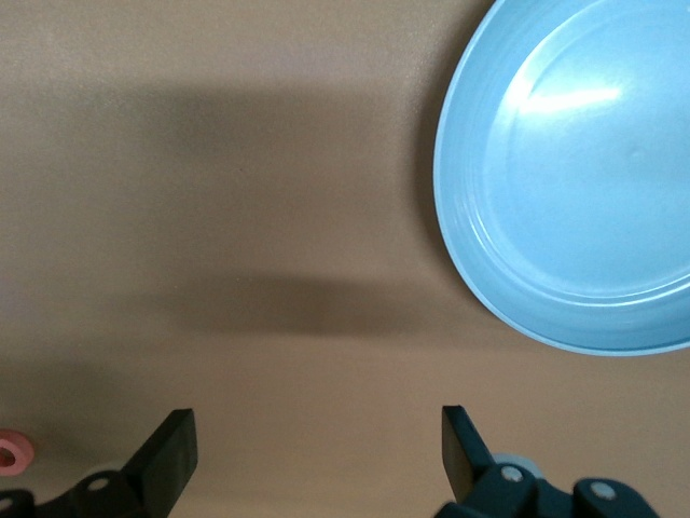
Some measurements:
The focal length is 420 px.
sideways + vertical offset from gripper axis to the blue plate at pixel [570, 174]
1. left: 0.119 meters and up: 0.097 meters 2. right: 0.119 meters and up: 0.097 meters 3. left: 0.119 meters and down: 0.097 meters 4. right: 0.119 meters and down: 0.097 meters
2.
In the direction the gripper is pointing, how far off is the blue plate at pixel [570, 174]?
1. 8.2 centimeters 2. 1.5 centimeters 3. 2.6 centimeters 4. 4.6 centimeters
4.
